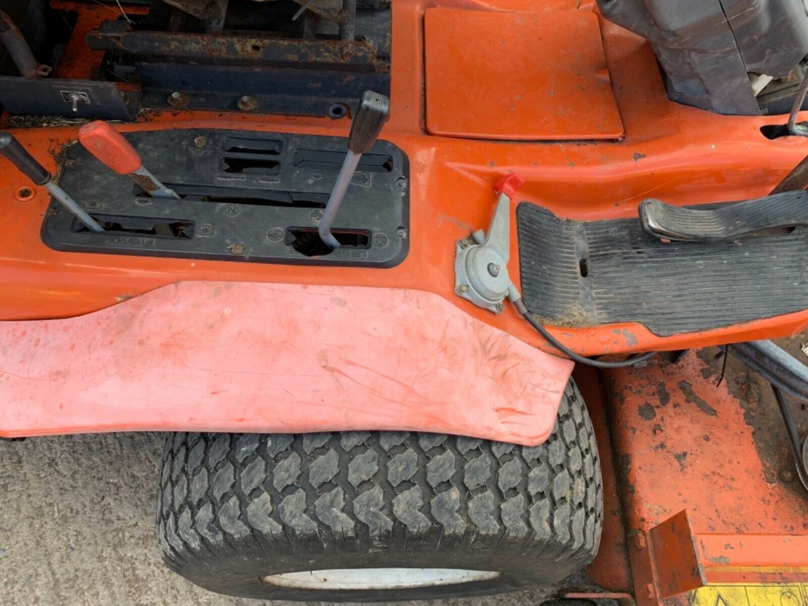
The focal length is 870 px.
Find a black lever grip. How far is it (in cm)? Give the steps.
Position in the image: (368, 121)
Edges: (354, 152), (379, 94)
Span in pixels = √((379 − 354)² + (152 − 94)²) = 63 px
Physical span ≈ 5.6 cm
Depth = focal length × physical span / span in pixels = 870 × 5.6 / 63 = 77.3 cm
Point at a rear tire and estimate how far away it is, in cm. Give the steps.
Position in the image: (381, 510)
Edges: (158, 516), (600, 503)
Span in pixels = √((600 − 158)² + (516 − 503)²) = 442 px
Physical span ≈ 46.0 cm
Depth = focal length × physical span / span in pixels = 870 × 46.0 / 442 = 90.5 cm
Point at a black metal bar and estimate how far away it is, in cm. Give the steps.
Position in the image: (232, 48)
Edges: (87, 38), (373, 57)
Span in pixels = √((373 − 87)² + (57 − 38)²) = 287 px
Physical span ≈ 31.3 cm
Depth = focal length × physical span / span in pixels = 870 × 31.3 / 287 = 94.9 cm
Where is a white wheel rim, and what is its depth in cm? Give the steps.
Position in the image: (377, 578)
Edges: (261, 579), (498, 575)
Span in pixels = √((498 − 261)² + (579 − 575)²) = 237 px
Physical span ≈ 30.6 cm
Depth = focal length × physical span / span in pixels = 870 × 30.6 / 237 = 112.3 cm
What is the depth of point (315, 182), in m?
0.951
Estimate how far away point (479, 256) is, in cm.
94.8
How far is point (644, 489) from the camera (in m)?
1.107
